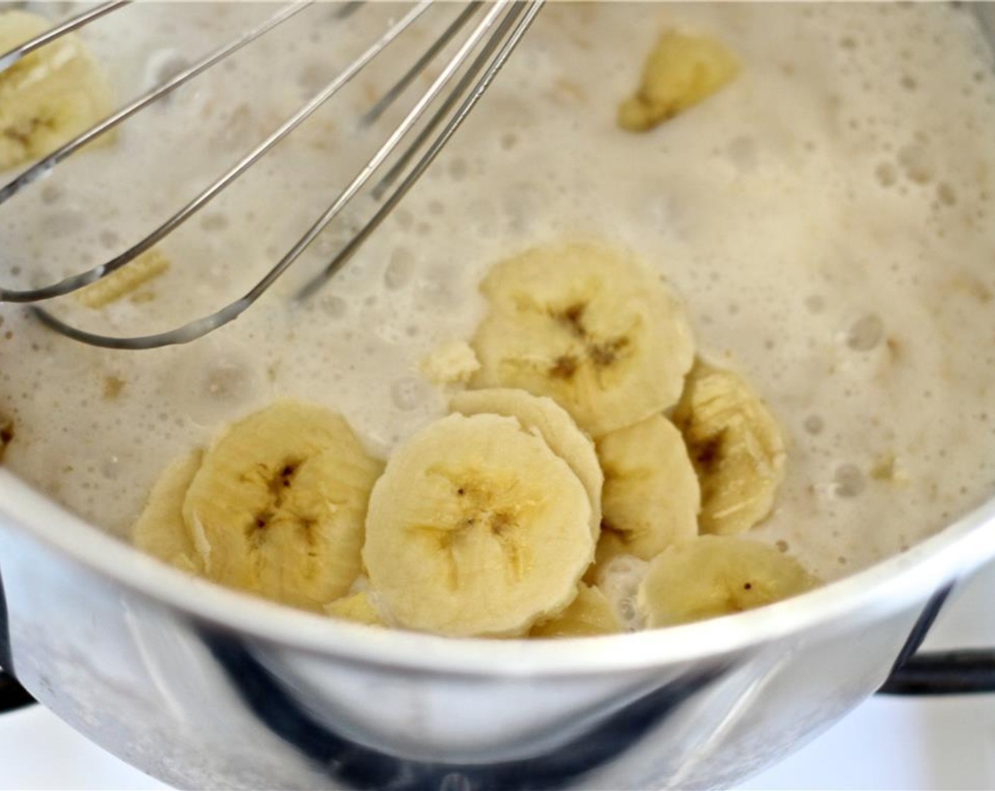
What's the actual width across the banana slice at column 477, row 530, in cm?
The banana slice at column 477, row 530 is approximately 3.1 cm in width.
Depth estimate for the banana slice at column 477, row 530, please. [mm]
The camera is separated from the banana slice at column 477, row 530 by 259 mm.
